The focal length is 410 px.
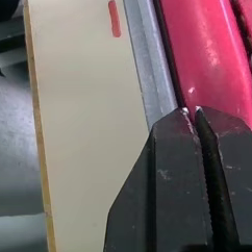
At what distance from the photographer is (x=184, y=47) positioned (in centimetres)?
11.5

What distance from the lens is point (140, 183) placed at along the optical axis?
69 millimetres

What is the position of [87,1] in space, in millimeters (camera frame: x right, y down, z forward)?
(-14, -48, 153)

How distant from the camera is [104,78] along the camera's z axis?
0.141 metres

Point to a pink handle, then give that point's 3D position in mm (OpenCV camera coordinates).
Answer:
[203, 36], at (22, -26, 113)

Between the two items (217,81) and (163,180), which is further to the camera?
(217,81)

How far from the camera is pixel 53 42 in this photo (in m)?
0.153

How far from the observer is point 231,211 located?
6.1 cm

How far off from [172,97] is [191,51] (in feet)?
0.046

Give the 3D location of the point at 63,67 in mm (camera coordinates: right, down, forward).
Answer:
(-23, -22, 149)

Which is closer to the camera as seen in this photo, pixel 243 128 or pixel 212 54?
pixel 243 128

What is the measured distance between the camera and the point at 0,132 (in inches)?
10.27

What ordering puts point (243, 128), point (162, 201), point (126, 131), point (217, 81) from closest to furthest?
point (162, 201), point (243, 128), point (217, 81), point (126, 131)

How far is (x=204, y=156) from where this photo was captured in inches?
3.21

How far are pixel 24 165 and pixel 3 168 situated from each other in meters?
0.015

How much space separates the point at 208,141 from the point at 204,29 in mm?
43

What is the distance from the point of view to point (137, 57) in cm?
12.0

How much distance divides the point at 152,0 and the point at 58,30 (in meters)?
0.043
